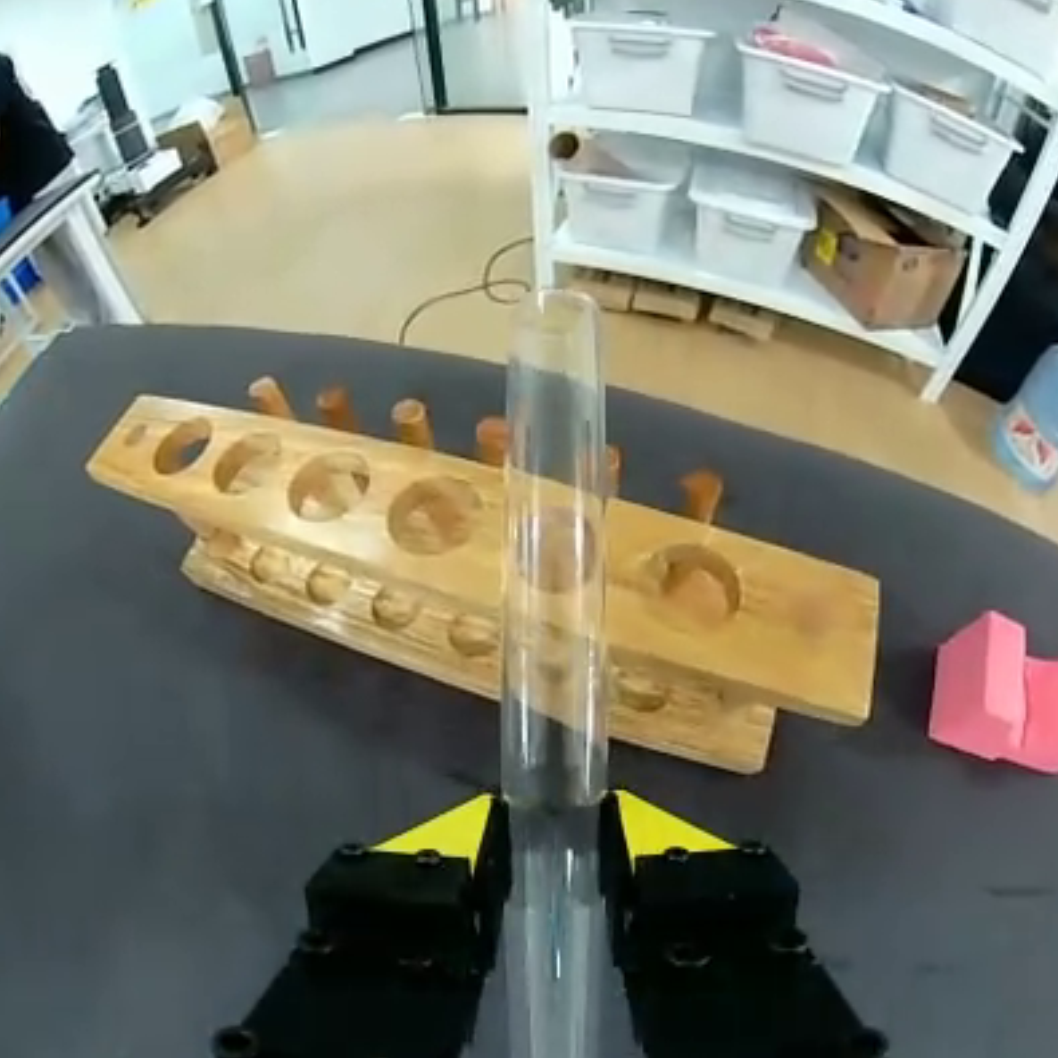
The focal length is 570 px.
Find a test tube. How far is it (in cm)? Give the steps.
Pixel: (555, 561)
Opposite edges: (501, 719), (603, 720)
Size in pixels = sqrt((603 - 501)**2 + (720 - 719)**2) = 102 px
Physical size ~ 1.9 cm
Depth = focal length * physical size / size in pixels = 570 * 1.9 / 102 = 10.6 cm
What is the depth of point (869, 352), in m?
1.368
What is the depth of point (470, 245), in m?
1.602
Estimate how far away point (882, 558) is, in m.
0.220
